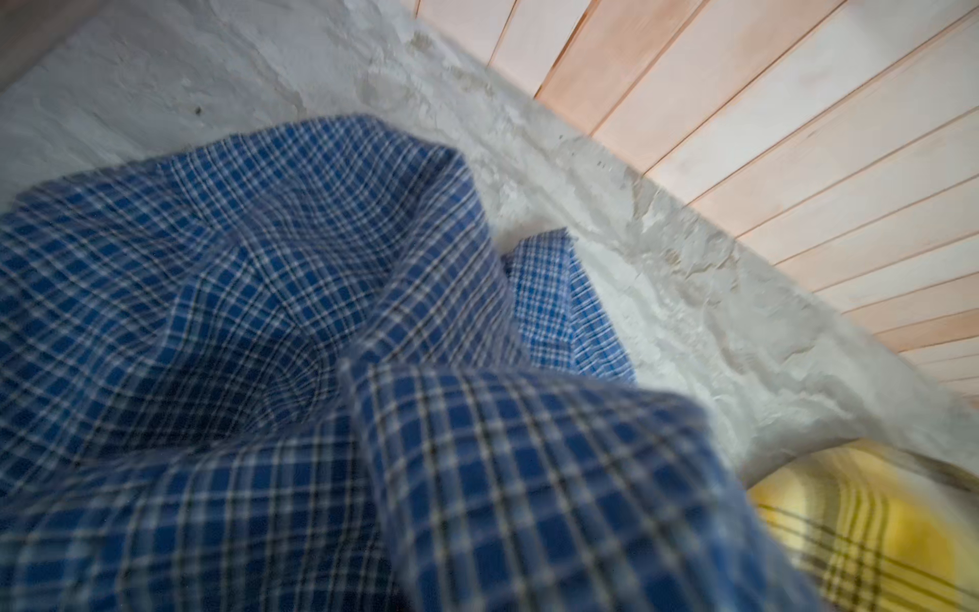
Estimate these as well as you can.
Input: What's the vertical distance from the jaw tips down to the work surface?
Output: ~3.5 inches
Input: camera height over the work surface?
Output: ~7.3 inches
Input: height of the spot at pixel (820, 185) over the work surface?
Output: ~2.6 inches
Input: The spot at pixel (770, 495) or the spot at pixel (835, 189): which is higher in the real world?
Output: the spot at pixel (835, 189)
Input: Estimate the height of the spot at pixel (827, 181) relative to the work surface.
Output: ~2.8 inches
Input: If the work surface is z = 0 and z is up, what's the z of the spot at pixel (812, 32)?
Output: ~4.9 inches
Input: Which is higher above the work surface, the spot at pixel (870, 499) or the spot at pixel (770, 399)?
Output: the spot at pixel (870, 499)
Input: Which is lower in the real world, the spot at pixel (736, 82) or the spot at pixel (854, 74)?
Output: the spot at pixel (736, 82)
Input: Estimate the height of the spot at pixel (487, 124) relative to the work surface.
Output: ~0.0 inches
